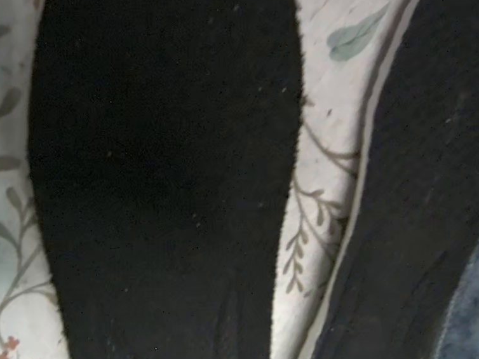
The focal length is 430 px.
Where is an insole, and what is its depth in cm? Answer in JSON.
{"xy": [167, 58], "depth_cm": 11.3}
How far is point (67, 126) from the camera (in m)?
0.110
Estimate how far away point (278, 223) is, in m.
0.141
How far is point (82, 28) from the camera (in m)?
0.104
